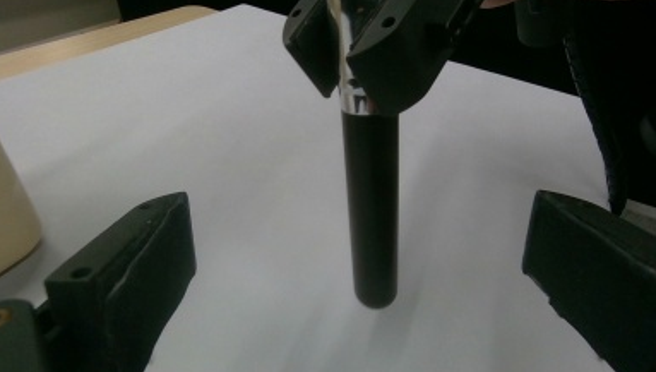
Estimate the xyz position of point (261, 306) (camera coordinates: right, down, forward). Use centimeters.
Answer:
(-3.4, 6.1, 18.9)

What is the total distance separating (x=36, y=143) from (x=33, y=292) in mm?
135

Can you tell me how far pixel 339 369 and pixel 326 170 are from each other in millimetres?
146

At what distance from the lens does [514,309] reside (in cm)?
20.7

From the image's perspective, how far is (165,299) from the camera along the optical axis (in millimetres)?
78

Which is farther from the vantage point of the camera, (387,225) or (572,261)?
(387,225)

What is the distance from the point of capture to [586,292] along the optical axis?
2.94 inches

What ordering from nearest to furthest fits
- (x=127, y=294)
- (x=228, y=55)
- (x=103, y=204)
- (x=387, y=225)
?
(x=127, y=294), (x=387, y=225), (x=103, y=204), (x=228, y=55)

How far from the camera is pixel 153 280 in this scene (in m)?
0.073

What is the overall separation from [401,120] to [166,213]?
297 millimetres

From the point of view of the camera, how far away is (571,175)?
316 mm

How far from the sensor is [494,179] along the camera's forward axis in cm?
29.8

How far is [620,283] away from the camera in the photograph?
0.221 feet

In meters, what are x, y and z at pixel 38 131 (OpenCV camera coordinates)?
(-0.217, -0.041, 0.272)

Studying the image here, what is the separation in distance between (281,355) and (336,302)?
40 mm

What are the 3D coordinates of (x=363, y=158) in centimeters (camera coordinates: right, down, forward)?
(1.0, -0.8, 10.7)

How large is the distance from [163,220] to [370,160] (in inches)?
2.24

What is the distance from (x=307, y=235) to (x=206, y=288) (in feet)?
0.219

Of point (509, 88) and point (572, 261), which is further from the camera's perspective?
point (509, 88)

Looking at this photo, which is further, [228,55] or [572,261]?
[228,55]

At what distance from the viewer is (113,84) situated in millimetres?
337

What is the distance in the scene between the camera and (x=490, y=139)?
34.4 cm

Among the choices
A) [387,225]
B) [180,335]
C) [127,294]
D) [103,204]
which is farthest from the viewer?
[103,204]
